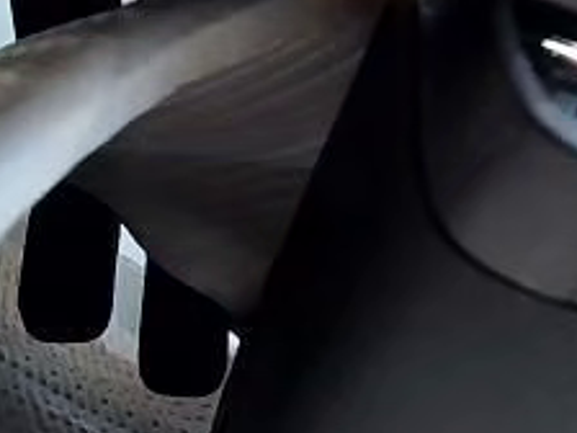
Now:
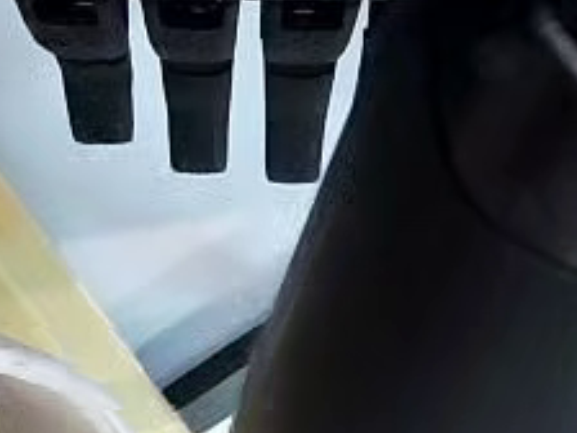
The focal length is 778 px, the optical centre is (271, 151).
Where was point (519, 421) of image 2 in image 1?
on the gripper
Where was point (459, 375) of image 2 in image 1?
on the gripper
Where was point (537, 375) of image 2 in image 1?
on the gripper
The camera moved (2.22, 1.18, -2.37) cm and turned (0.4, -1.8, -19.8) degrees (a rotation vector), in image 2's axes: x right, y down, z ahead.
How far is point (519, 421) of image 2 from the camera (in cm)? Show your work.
In image 1: it moves with the camera, so can't triangulate
Depth by eye ≈ 6.1 cm
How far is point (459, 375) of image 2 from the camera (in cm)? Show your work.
In image 1: it moves with the camera, so can't triangulate
Depth by eye ≈ 6.1 cm
